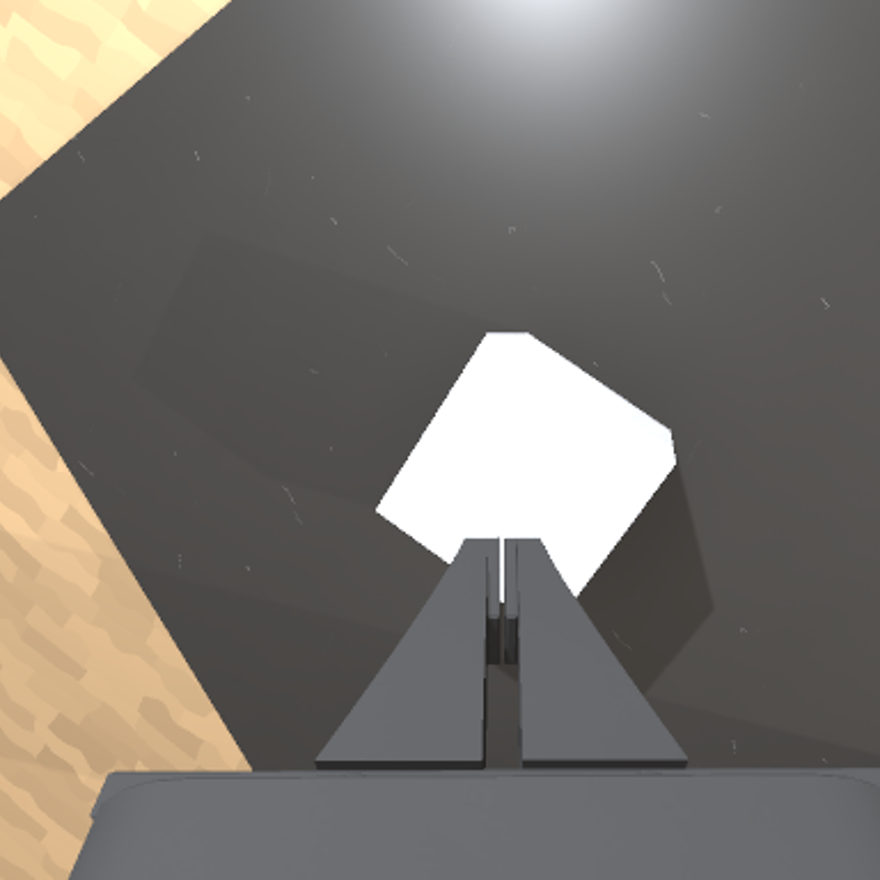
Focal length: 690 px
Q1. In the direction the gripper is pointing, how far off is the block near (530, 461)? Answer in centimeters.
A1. 5.8 cm

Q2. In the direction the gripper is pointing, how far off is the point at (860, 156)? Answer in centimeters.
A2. 13.7 cm

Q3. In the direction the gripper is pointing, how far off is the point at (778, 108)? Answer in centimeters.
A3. 14.9 cm

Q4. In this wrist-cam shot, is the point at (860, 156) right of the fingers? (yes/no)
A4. Yes

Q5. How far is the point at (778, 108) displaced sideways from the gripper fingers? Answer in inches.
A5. 3.4 in right

